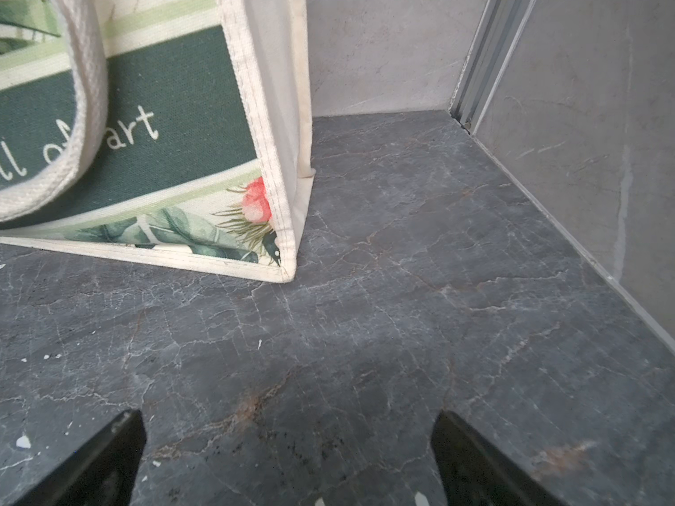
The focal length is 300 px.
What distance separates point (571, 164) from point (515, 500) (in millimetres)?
365

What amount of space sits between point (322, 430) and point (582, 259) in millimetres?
249

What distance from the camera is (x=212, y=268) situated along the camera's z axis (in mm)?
218

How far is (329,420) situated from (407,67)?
16.44 inches

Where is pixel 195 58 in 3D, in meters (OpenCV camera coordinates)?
(-0.067, -0.085, 0.131)

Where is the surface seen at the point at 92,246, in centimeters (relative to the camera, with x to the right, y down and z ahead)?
(-19.5, -0.5, 21.2)

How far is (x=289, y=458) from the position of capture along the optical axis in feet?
0.507

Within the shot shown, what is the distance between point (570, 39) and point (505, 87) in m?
0.075

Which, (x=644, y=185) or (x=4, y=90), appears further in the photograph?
(x=644, y=185)

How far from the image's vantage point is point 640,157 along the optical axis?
11.51 inches

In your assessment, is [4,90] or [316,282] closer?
[4,90]

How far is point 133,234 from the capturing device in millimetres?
189

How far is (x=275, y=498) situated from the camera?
0.143m

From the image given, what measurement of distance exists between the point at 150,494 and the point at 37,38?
20.3 centimetres

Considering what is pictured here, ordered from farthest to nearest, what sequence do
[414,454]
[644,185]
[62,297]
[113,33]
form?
[644,185] → [62,297] → [414,454] → [113,33]

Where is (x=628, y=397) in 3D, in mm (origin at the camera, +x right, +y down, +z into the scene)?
(169, 80, 203)

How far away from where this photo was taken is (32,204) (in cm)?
13.7

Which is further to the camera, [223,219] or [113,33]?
[223,219]

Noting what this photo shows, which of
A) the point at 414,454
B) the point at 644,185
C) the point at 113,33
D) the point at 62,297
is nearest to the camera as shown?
the point at 113,33

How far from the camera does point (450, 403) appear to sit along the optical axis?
0.185 metres

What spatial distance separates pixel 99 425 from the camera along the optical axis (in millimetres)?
148

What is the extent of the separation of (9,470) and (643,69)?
1.665 feet

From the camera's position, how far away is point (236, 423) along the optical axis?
0.160m
